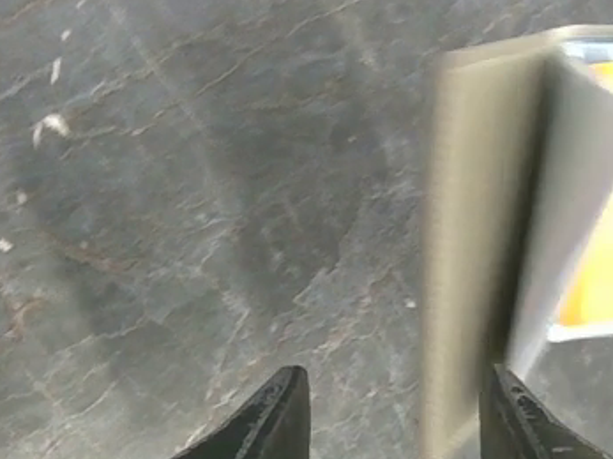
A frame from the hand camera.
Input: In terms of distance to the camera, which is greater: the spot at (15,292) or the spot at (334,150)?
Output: spot at (334,150)
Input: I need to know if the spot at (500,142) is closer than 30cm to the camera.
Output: Yes.
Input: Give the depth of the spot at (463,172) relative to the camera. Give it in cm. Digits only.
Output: 16.3
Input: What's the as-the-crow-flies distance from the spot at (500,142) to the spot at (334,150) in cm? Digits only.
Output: 15.6
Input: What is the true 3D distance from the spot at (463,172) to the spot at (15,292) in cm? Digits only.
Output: 14.3
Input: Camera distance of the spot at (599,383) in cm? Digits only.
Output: 40.6
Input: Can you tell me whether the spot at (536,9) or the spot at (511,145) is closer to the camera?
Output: spot at (511,145)
